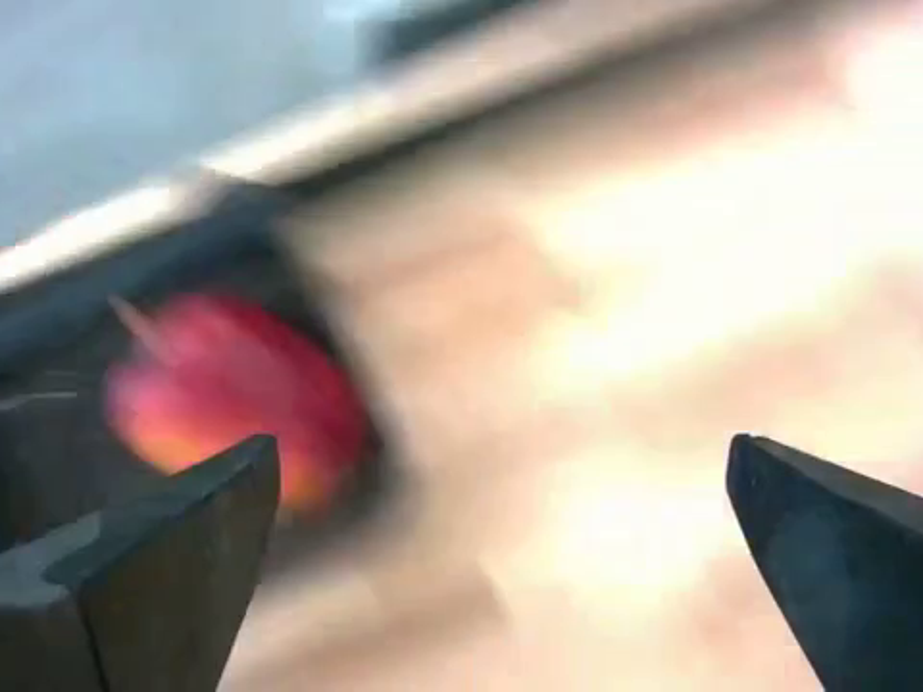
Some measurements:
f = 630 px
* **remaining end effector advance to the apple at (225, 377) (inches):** 4.1
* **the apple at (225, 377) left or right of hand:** left
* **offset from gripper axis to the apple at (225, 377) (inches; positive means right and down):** -3.5, 1.1
